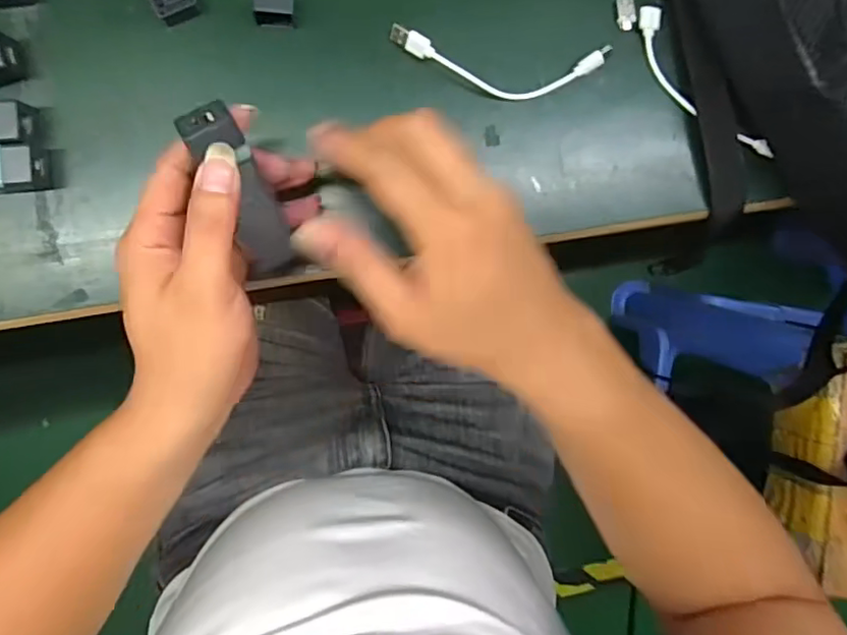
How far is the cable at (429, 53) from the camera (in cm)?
38.6
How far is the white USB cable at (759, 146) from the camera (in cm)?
40.1
